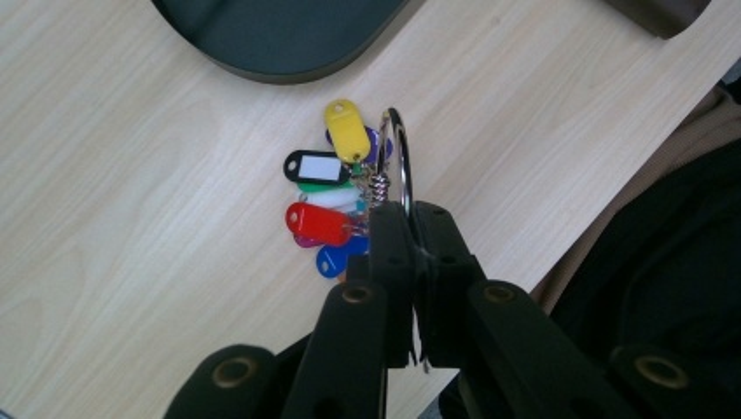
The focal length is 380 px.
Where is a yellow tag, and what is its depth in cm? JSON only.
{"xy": [343, 119], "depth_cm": 23.5}
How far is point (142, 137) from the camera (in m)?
0.236
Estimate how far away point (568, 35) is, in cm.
26.0
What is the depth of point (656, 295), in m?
0.312
